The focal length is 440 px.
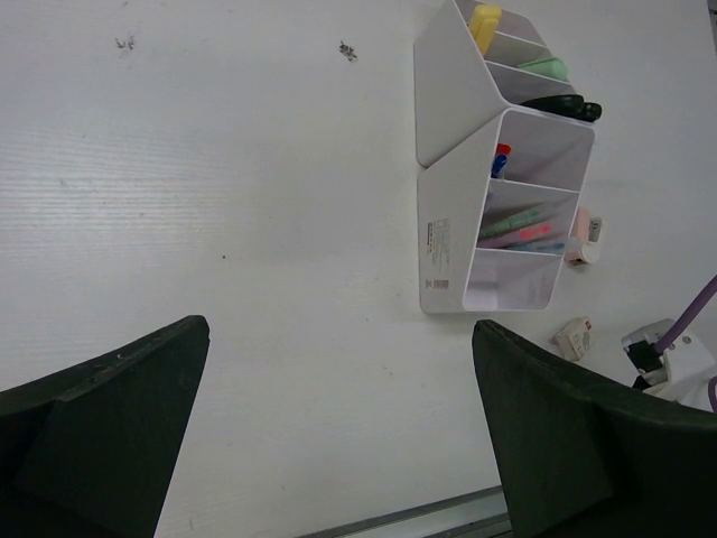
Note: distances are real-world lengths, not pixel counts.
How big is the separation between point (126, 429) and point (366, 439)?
314 mm

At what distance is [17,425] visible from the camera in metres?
0.07

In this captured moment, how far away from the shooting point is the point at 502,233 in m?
0.40

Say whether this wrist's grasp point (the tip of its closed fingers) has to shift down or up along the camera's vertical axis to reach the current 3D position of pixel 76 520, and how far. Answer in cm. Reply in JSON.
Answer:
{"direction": "down", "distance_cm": 2.9}

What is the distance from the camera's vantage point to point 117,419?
94 millimetres

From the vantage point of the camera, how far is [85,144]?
0.34 meters

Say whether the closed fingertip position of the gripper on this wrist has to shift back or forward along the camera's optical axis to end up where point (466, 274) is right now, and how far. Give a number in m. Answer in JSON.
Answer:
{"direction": "forward", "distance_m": 0.200}

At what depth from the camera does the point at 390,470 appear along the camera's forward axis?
0.39 m

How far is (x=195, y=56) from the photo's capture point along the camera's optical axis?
375mm

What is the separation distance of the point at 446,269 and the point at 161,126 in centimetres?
26.6

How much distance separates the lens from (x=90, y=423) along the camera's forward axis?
3.33 inches

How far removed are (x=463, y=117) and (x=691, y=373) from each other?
26.0 cm

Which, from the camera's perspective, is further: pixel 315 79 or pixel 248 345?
pixel 315 79

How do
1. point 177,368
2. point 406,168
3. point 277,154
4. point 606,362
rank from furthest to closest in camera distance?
point 606,362, point 406,168, point 277,154, point 177,368

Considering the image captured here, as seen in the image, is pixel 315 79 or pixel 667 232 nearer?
pixel 315 79

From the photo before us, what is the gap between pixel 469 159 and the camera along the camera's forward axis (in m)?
0.35

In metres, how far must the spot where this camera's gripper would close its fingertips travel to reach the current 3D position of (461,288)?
0.23

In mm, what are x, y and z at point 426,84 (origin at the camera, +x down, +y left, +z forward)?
(-187, -70, 428)

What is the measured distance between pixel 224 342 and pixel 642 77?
64.1 cm

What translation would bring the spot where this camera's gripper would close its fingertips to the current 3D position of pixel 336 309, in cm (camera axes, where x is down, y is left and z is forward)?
(1.4, 1.0, 24.1)

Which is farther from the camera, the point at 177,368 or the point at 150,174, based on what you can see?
the point at 150,174

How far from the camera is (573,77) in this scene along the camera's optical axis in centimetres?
54.2

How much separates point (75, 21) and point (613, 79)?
60.8cm

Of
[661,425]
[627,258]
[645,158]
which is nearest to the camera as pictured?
[661,425]

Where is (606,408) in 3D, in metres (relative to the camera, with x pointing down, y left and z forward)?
(0.022, -0.043, 0.073)

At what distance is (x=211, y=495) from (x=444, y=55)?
1.382ft

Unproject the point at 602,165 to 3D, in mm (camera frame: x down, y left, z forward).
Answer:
(-137, -308, 540)
